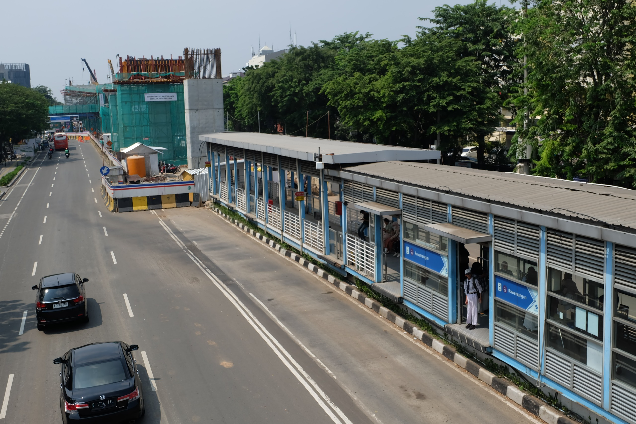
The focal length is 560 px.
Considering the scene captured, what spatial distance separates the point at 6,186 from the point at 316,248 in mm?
36808

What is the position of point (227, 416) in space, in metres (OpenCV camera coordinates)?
(-1.53, 3.45, 9.52)

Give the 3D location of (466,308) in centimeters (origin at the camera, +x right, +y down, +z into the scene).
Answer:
(324, 211, 1232)

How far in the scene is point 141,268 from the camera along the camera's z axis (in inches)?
774

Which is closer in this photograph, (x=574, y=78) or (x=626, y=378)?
(x=626, y=378)

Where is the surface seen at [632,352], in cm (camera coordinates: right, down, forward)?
(438, 195, 785)

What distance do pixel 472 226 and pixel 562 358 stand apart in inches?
116

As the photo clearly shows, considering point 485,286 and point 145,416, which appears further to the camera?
point 485,286

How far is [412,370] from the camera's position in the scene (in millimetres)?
11172

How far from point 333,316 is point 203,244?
407 inches

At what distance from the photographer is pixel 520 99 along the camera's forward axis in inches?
982

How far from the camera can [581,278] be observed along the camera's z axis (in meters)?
8.56

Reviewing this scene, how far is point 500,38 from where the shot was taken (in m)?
37.4

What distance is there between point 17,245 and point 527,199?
21834mm

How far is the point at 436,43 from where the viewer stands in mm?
36969

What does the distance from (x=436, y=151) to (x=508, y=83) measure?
921 inches

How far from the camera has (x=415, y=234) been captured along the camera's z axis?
12.9 metres

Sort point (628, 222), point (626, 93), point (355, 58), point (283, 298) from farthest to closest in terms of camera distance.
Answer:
point (355, 58)
point (626, 93)
point (283, 298)
point (628, 222)

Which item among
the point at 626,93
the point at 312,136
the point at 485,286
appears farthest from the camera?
the point at 312,136

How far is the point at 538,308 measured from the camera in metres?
9.34

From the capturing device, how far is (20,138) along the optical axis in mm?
75125

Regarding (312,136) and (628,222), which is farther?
(312,136)

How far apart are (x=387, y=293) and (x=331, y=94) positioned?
1192 inches
